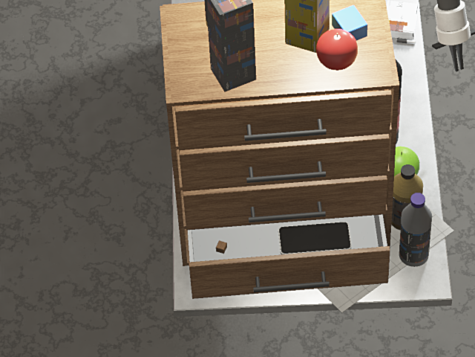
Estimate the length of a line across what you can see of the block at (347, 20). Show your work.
True span ≈ 6.5 cm
Edges: (343, 9), (355, 38)
Span in pixels = √((355 - 343)² + (38 - 9)²) = 31 px
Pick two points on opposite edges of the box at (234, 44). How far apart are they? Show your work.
True span ≈ 9.0 cm
Edges: (209, 46), (255, 44)
Span in pixels = √((255 - 209)² + (46 - 44)²) = 46 px
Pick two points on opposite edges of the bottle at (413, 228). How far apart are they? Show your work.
True span ≈ 6.2 cm
Edges: (401, 228), (430, 230)
Span in pixels = √((430 - 401)² + (230 - 228)²) = 29 px
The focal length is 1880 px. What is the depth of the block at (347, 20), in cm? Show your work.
Distance = focal length · true span / span in pixels = 1880 · 6.5 / 31 = 394.2 cm
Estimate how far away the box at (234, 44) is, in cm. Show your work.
Distance = focal length · true span / span in pixels = 1880 · 9.0 / 46 = 367.8 cm
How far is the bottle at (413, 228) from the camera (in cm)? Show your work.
Distance = focal length · true span / span in pixels = 1880 · 6.2 / 29 = 401.9 cm
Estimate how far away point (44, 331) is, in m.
5.031
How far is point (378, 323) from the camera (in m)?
5.011
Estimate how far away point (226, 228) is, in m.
4.098
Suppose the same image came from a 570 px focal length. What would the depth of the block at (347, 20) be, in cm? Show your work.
Distance = focal length · true span / span in pixels = 570 · 6.5 / 31 = 119.5 cm
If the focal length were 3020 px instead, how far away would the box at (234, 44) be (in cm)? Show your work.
Distance = focal length · true span / span in pixels = 3020 · 9.0 / 46 = 590.9 cm
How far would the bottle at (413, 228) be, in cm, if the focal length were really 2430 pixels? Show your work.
Distance = focal length · true span / span in pixels = 2430 · 6.2 / 29 = 519.5 cm
